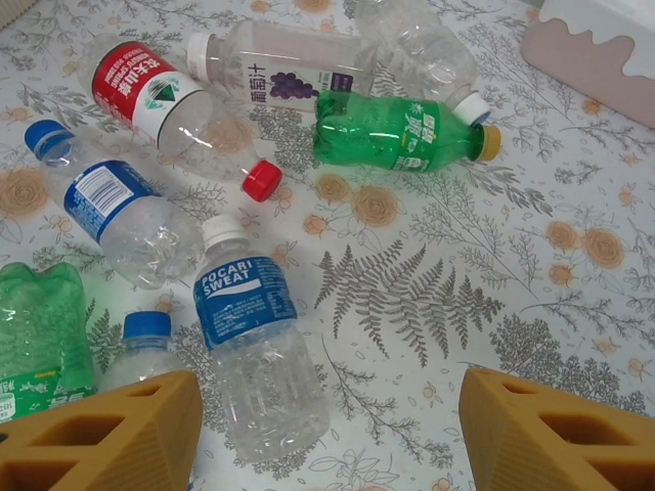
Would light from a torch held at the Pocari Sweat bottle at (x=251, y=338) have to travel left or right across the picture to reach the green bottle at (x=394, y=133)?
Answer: right
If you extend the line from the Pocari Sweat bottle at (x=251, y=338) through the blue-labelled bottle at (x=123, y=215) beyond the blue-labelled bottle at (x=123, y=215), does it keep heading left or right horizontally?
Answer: left
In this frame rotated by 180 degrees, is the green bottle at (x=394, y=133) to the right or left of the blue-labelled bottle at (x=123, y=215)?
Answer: left
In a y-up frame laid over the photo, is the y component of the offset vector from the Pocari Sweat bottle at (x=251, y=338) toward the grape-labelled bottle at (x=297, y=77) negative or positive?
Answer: positive
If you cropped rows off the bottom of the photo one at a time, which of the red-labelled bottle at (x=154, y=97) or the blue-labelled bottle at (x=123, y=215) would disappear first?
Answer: the blue-labelled bottle
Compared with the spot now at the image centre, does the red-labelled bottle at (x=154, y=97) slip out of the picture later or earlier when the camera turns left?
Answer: later
